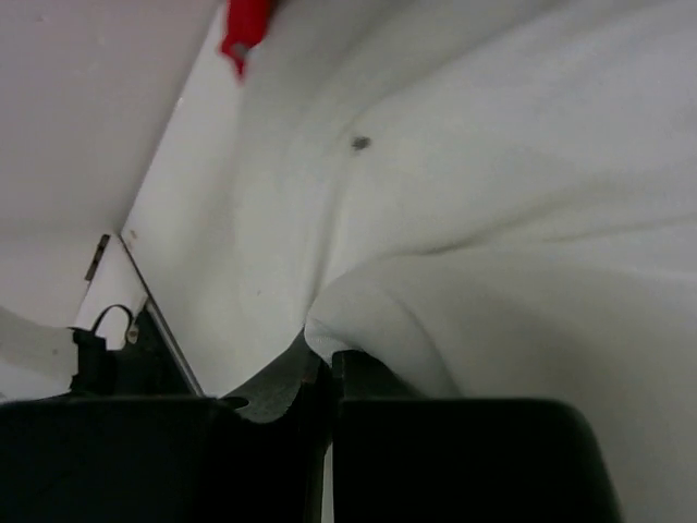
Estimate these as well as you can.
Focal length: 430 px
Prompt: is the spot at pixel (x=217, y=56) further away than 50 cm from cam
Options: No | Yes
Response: Yes

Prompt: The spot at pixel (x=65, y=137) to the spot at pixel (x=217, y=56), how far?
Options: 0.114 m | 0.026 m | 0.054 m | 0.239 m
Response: 0.239 m

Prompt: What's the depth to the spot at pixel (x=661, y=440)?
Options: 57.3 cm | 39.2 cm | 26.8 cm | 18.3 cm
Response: 18.3 cm

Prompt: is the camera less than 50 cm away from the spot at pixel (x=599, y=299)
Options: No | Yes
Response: Yes

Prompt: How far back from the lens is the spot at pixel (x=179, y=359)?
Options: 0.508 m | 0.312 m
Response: 0.508 m

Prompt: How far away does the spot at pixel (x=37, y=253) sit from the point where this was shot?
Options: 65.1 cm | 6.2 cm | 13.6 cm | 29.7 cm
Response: 65.1 cm

